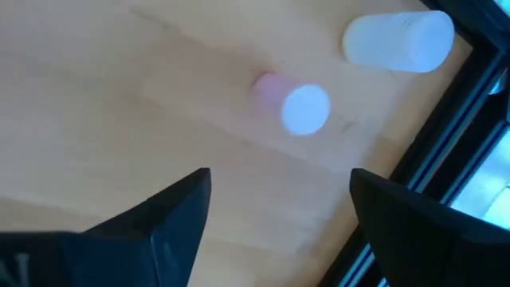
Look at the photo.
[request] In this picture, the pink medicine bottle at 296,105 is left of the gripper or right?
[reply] right
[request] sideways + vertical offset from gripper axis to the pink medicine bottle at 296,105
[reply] right 1.2 cm and up 2.5 cm
